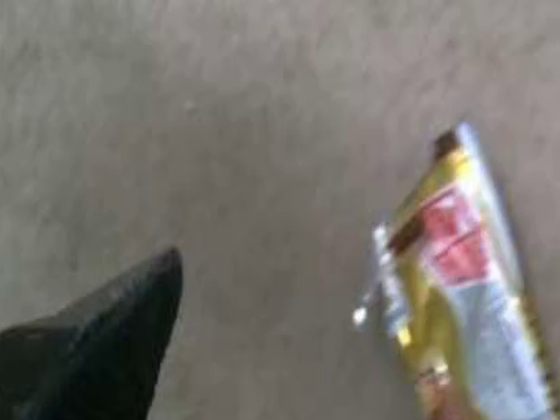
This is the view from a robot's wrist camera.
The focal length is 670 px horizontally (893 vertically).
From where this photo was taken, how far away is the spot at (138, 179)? 32.0 centimeters
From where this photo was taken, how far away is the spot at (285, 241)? 28.5 centimeters
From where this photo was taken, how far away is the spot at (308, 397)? 25.5 centimeters
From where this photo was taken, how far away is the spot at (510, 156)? 27.2 centimeters
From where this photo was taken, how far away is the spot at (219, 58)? 33.4 centimeters
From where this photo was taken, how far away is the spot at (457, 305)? 24.9 centimeters
